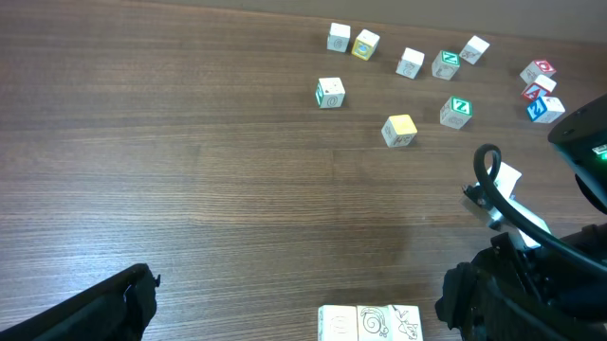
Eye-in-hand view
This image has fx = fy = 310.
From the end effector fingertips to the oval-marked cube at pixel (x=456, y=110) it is 40.8 centimetres.
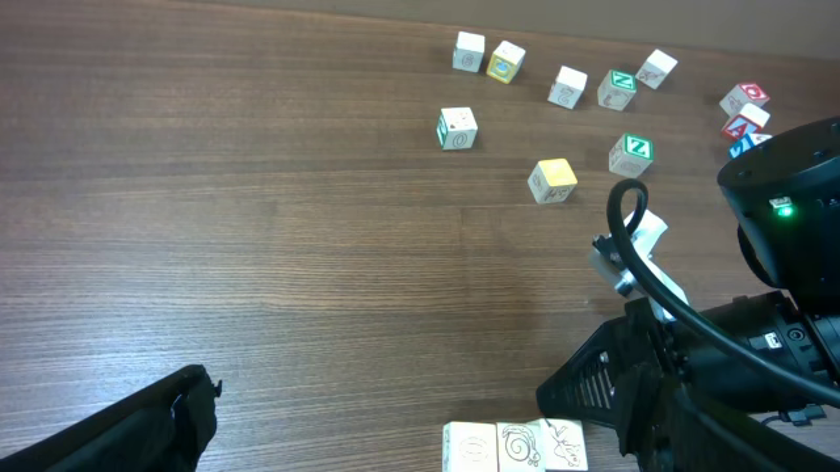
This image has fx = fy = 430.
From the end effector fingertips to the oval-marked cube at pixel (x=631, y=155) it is 40.8 centimetres.
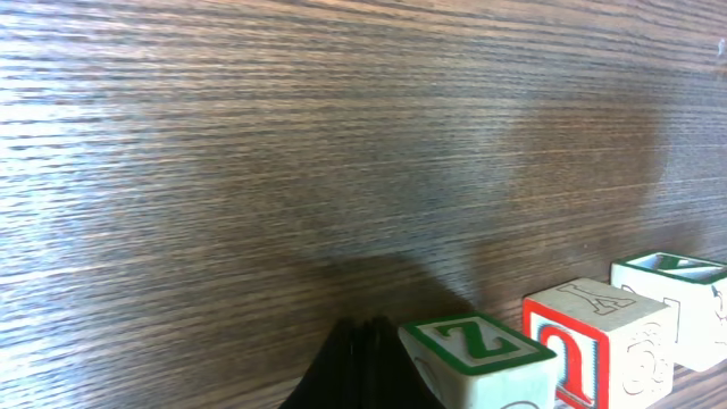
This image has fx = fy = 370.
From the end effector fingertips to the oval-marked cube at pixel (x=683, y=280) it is 11.2 centimetres.
